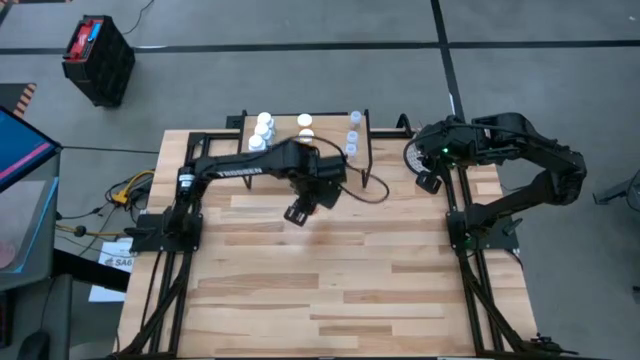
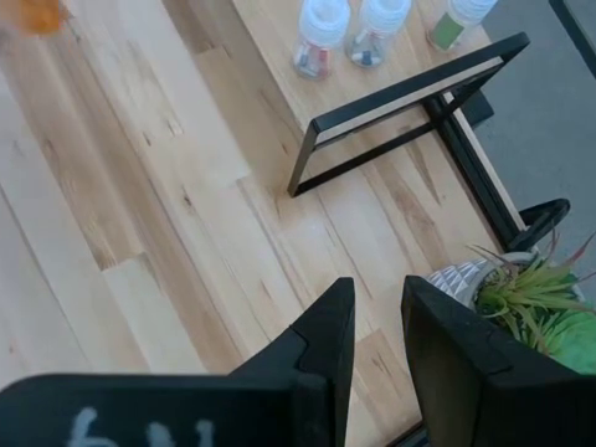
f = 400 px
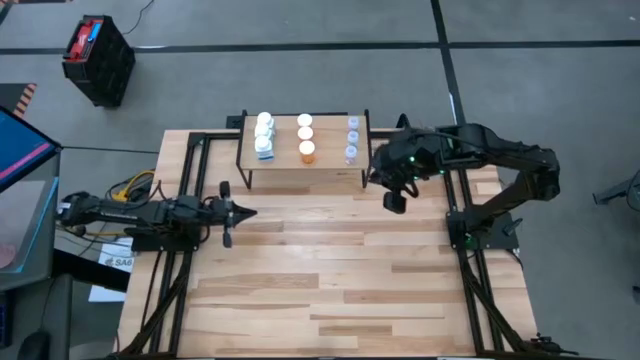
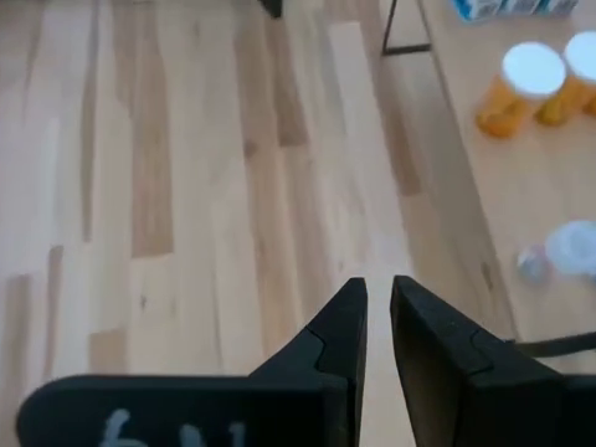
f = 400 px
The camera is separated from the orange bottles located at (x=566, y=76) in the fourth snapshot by two hundred eighty-four millimetres.
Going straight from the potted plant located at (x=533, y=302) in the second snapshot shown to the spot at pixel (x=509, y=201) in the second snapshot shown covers two hundred twenty-five millimetres.
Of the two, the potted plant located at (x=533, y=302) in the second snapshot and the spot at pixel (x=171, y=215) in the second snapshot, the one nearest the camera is the potted plant located at (x=533, y=302) in the second snapshot.
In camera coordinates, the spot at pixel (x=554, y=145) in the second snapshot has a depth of one thousand three hundred seventy-nine millimetres.
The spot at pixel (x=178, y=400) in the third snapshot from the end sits thirty-seven millimetres from the camera.
